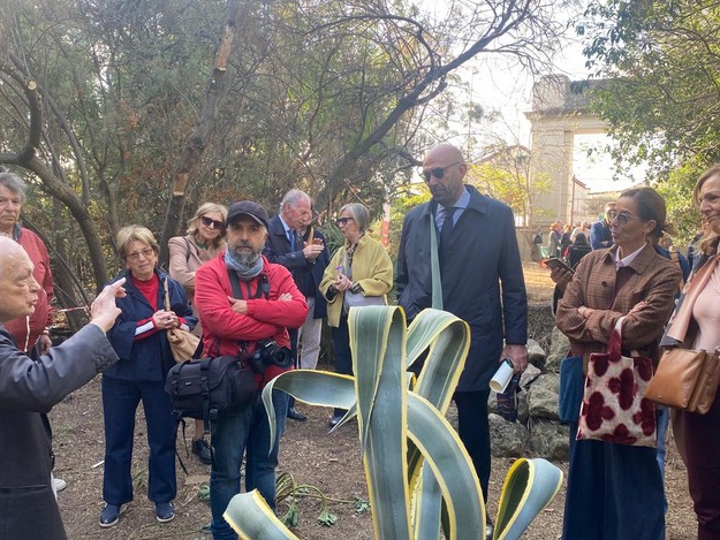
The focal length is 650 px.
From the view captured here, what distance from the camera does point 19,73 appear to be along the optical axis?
555 centimetres

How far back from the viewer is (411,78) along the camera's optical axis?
26.6ft

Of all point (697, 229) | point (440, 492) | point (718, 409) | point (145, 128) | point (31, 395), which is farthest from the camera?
point (697, 229)

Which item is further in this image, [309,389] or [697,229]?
[697,229]

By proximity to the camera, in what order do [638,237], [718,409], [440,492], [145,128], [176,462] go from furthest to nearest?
1. [145,128]
2. [176,462]
3. [638,237]
4. [718,409]
5. [440,492]

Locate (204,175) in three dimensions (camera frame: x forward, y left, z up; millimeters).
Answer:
(7853, 1880, 1141)

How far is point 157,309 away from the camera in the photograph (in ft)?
13.0

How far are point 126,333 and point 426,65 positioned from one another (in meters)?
5.67

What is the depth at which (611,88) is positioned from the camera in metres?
8.24

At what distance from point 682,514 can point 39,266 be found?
4292 mm

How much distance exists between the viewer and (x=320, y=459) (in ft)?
16.1

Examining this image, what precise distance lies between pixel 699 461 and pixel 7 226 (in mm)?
3917

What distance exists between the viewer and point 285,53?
815 cm

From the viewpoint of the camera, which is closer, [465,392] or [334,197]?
[465,392]

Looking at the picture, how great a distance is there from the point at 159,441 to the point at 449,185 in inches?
89.3

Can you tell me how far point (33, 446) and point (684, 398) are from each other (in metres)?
2.41

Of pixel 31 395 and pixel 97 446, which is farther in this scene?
pixel 97 446

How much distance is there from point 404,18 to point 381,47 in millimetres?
767

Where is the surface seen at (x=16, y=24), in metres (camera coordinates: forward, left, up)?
(6.26, 3.30, 2.36)

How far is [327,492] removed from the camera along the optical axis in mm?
4327

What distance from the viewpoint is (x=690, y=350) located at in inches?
105

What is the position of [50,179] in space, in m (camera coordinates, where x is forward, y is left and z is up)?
(5.94, 2.84, 0.83)

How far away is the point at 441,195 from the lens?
140 inches
